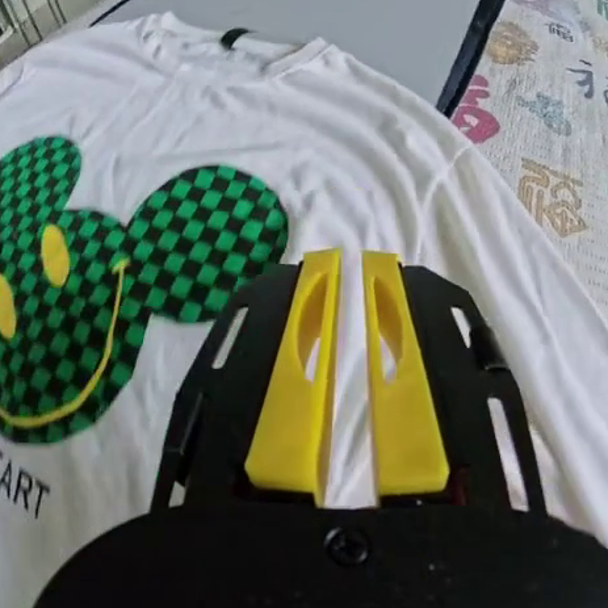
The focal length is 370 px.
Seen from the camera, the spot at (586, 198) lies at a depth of 10.4 inches.
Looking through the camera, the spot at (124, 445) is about 7.9 inches away.
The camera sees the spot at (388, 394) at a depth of 2.9 inches.
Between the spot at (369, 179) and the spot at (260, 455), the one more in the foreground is the spot at (260, 455).
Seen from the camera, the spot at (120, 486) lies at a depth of 7.6 inches.
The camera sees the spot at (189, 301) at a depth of 9.0 inches.
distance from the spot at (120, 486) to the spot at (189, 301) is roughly 4.8 inches
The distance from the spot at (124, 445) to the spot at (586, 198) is 16.2 inches.
